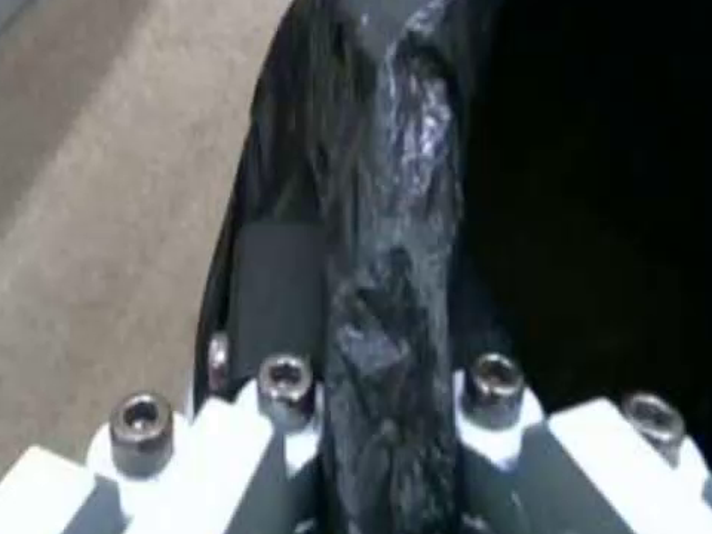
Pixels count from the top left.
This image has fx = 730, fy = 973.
<question>Need the closer of the point at (3, 166) and the point at (209, 5) to the camera.
A) the point at (3, 166) B) the point at (209, 5)</question>
<answer>A</answer>
<question>In terms of distance from the camera, does the point at (28, 493) exceed the point at (85, 31)?
A) No B) Yes</question>
<answer>A</answer>
<question>Depth of the point at (303, 174) from the viewer?
A) 5.8 cm B) 11.6 cm</question>
<answer>B</answer>
<question>Depth reading at the point at (101, 300)?
A) 31.8 cm B) 47.8 cm</question>
<answer>B</answer>
<question>Tell me how far into the scene the point at (120, 2) sits, measured from the camera.
A) 26.9 cm B) 58.2 cm C) 12.4 cm D) 126.2 cm</question>
<answer>B</answer>
